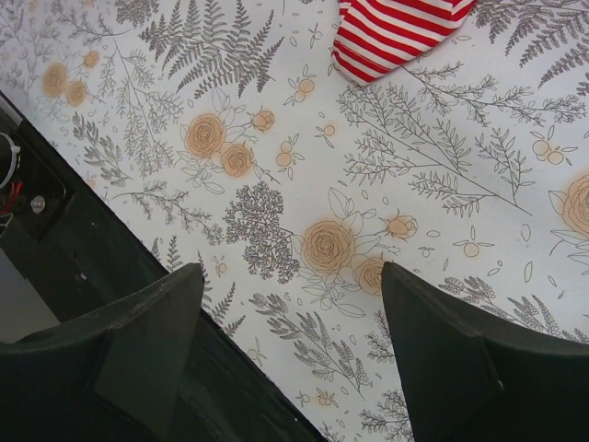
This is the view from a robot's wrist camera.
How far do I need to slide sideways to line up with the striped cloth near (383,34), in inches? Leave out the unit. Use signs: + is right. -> 2.5
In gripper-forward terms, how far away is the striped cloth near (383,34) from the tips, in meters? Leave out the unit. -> 0.182
